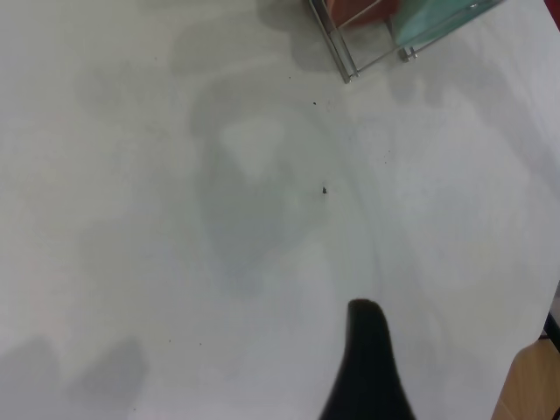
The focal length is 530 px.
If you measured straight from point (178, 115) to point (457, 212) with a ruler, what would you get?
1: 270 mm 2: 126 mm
1
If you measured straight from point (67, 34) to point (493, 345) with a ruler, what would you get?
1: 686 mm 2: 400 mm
2
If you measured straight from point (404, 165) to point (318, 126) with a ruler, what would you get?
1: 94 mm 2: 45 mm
1
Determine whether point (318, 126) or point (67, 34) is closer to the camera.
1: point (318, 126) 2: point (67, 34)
2
